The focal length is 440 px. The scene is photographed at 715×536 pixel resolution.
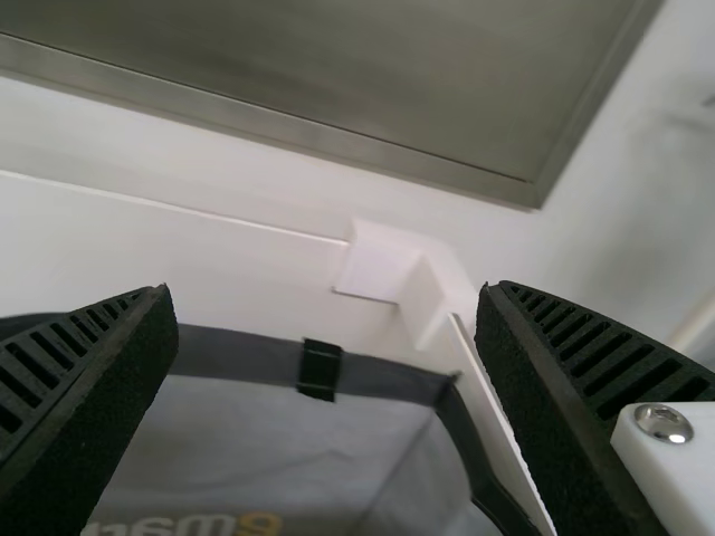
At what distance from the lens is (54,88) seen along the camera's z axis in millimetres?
433

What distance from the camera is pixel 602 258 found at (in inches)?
26.45

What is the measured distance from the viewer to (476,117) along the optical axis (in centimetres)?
50.1

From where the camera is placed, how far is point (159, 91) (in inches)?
17.47

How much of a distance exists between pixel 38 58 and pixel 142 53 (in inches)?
3.70

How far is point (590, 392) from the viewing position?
7.4 cm

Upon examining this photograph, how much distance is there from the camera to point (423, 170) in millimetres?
532

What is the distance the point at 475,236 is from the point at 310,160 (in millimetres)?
255

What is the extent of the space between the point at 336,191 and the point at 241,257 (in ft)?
0.661

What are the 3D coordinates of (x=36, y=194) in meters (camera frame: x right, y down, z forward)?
(-0.242, -0.055, 0.326)

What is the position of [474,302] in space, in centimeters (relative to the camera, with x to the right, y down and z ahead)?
(9.7, 2.9, 36.8)

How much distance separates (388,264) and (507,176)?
0.833 feet

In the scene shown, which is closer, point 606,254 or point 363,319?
point 363,319

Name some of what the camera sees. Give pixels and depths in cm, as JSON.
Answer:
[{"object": "framed gray panel", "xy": [335, 67], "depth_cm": 45.5}]

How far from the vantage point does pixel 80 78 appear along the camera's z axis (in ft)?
1.396

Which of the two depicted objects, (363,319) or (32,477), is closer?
(32,477)

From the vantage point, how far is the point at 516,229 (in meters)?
0.618

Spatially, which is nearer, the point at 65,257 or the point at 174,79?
the point at 65,257
